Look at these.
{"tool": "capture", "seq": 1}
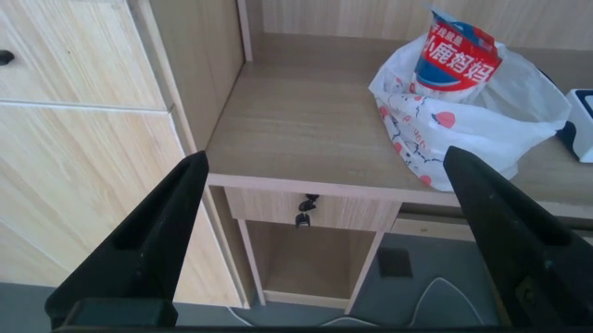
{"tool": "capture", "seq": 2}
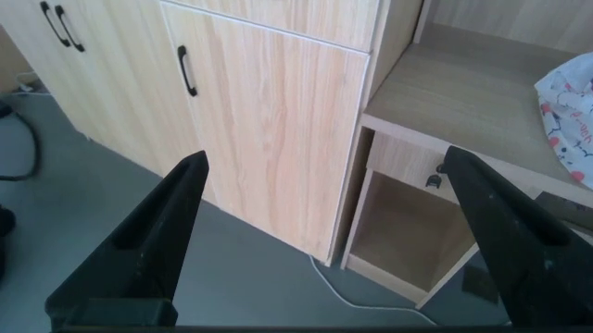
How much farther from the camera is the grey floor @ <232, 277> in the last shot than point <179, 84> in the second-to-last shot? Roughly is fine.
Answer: 68 cm
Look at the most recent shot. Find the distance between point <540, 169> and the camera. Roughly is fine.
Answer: 47 cm
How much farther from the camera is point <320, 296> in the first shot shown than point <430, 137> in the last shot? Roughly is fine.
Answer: 38 cm
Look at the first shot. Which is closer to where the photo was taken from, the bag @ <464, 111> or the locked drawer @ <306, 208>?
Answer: the bag
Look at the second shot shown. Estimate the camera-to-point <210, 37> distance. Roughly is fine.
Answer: 60 cm
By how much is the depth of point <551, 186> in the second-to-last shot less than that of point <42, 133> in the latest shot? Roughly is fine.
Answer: 100 cm
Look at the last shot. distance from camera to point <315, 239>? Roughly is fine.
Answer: 93 cm
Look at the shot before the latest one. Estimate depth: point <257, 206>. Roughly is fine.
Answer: 52 cm
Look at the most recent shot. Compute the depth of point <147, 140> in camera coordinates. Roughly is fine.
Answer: 105 cm
